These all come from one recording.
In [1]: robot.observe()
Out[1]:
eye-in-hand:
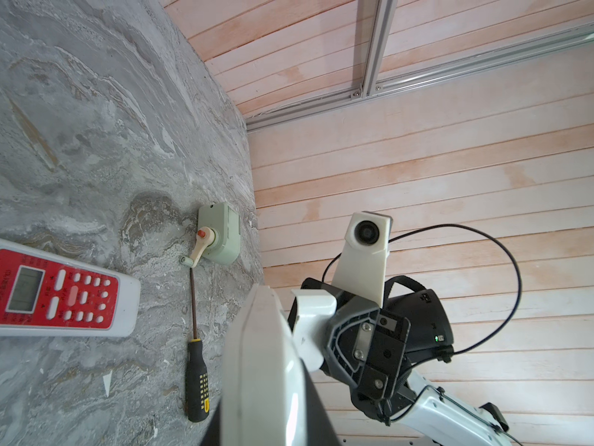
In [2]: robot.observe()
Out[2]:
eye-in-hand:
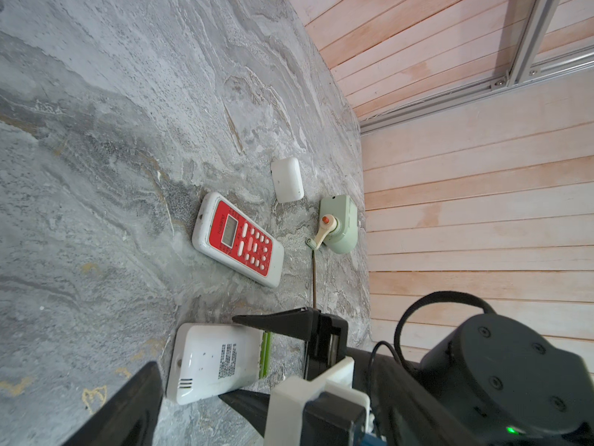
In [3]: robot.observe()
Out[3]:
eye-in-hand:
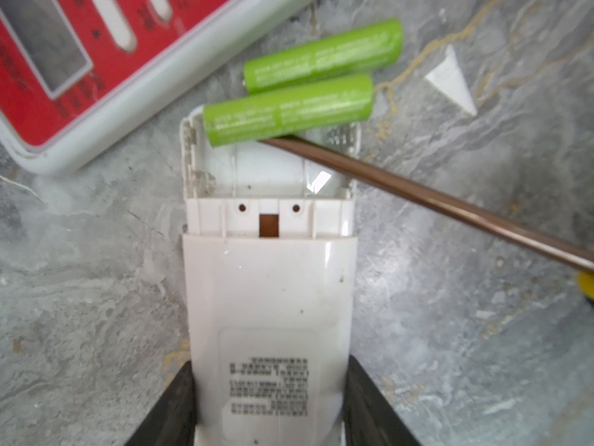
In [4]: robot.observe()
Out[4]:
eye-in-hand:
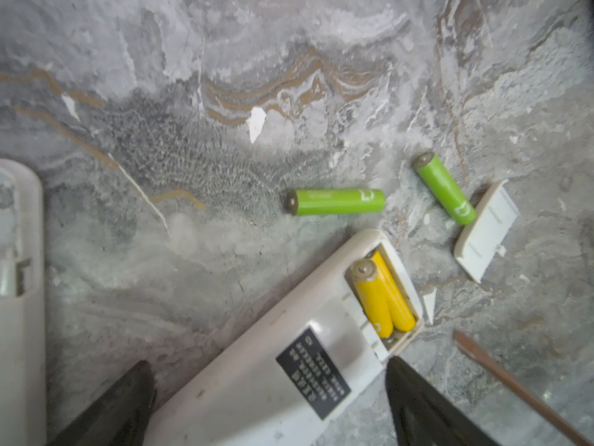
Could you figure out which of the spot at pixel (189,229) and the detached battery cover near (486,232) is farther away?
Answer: The detached battery cover near (486,232)
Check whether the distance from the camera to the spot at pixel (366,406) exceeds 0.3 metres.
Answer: No
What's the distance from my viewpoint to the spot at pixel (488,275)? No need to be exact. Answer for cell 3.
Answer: 0.09 metres
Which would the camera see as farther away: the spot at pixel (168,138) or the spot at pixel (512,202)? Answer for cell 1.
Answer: The spot at pixel (512,202)
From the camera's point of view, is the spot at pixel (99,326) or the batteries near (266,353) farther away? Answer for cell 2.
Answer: The batteries near (266,353)
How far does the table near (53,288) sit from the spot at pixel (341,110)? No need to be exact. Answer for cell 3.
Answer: 0.12 metres
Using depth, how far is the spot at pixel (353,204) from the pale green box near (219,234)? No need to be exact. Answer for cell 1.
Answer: 0.51 metres
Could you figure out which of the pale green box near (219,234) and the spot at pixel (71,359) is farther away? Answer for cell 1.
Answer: The pale green box near (219,234)
